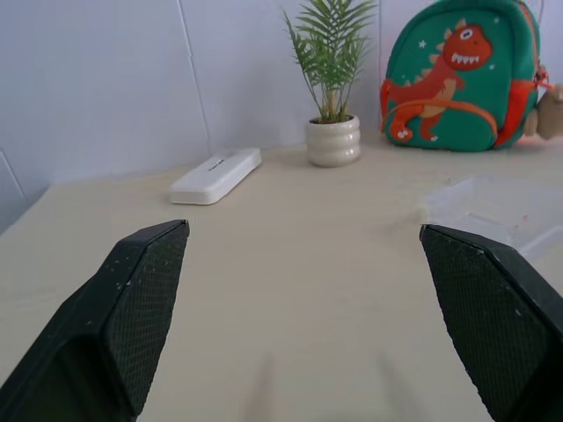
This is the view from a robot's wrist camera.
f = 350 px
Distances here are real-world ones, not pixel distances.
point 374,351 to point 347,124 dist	17.1 inches
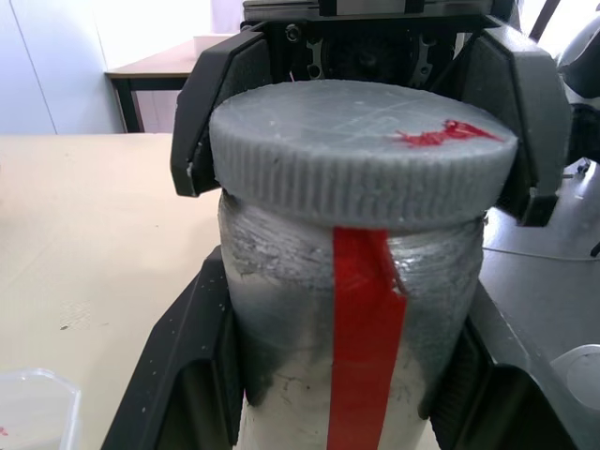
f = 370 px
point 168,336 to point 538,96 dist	3.1 inches
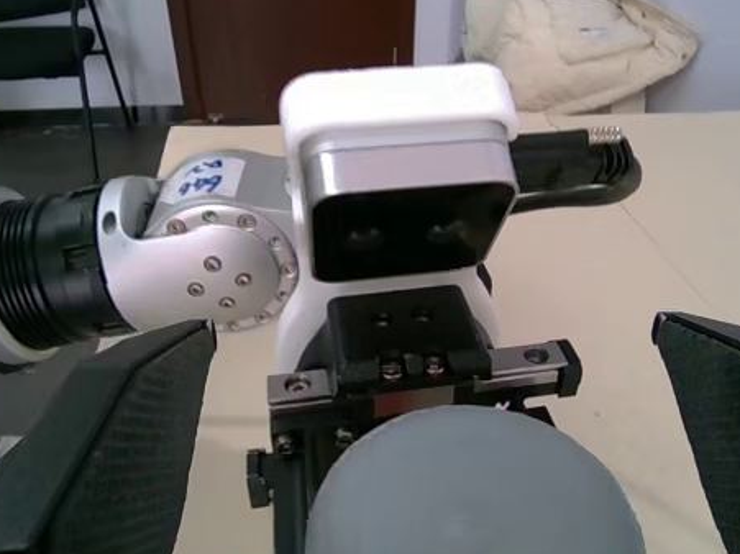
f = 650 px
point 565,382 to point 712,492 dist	2.5 inches
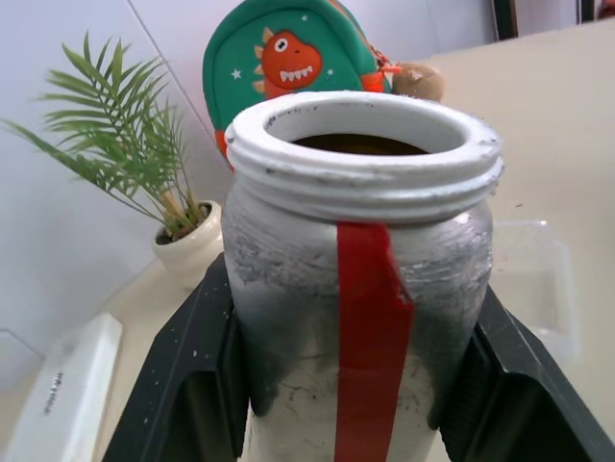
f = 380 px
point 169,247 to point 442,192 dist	16.8 inches
